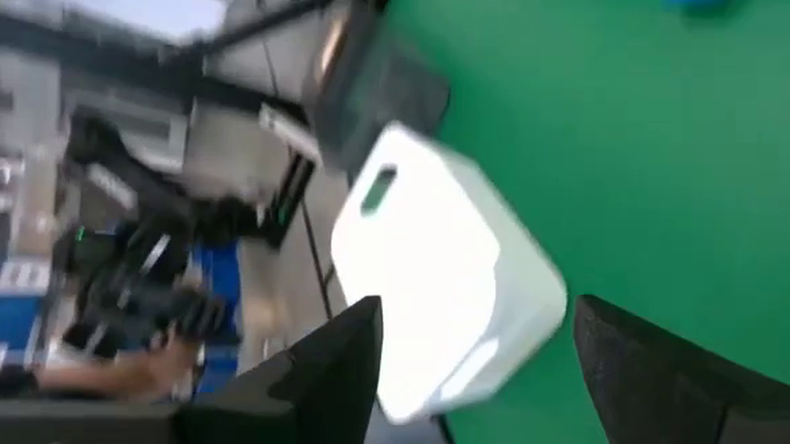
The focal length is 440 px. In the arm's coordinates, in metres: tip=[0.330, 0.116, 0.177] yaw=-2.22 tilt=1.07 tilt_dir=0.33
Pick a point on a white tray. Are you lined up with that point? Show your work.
White tray: at (445, 281)
Spot straight below the gripper: (786, 310)
Offset right in the image ≈ -0.233 m
Offset up in the image ≈ 0.023 m
Image right, in the arm's axes = (cos(yaw), sin(yaw)) = (cos(-2.22), sin(-2.22)) = (-0.605, -0.797)
Image up, in the arm's axes = (-sin(yaw), cos(yaw)) = (0.797, -0.605)
Move = offset right * image right + offset up * image up = -0.233 * (-0.605, -0.797) + 0.023 * (0.797, -0.605) = (0.159, 0.172) m
New position = tip + move = (0.330, 0.116) + (0.159, 0.172) = (0.489, 0.288) m
Distance to move = sqrt(0.159^2 + 0.172^2) = 0.234 m
Lined up (within 0.02 m)? 0.234 >= 0.02, so no
